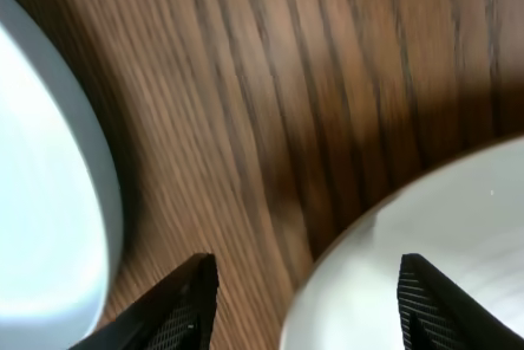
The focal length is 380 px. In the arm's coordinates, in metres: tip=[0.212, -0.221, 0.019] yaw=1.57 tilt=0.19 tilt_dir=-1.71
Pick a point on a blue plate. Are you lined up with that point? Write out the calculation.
Blue plate: at (10, 185)
Where the gripper would land: (318, 213)
Gap right in the image ≈ -0.117 m
Gap up in the image ≈ -0.005 m (measured in the arm's xy plane; from this camera angle, the point appears above the landing spot)
Image right, in the arm's axes = (cos(yaw), sin(yaw)) = (cos(1.57), sin(1.57)) = (0.001, 1.000)
Image up, in the arm's axes = (-sin(yaw), cos(yaw)) = (-1.000, 0.001)
Move = gap right · image right + gap up · image up = -0.117 · (0.001, 1.000) + (-0.005) · (-1.000, 0.001) = (0.005, -0.117) m
Goal = tip + move = (0.212, -0.221) + (0.005, -0.117) = (0.217, -0.338) m
Length of the move = √(0.005² + (-0.117)²) = 0.117 m
Lined up (within 0.02 m)? 0.117 ≥ 0.02, so no
